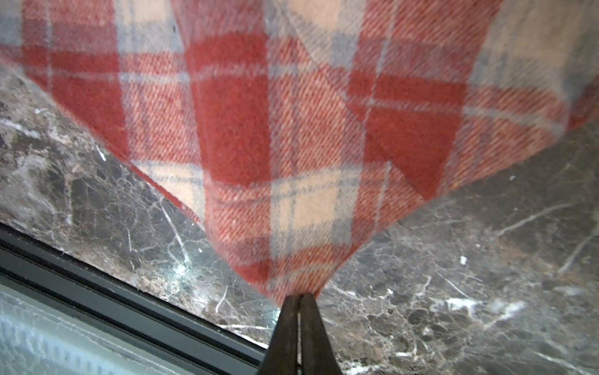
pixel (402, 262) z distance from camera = 0.129 m
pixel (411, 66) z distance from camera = 0.086 m
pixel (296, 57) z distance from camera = 0.082 m
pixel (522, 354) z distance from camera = 0.139 m
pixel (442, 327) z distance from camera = 0.140 m
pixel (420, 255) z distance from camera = 0.127 m
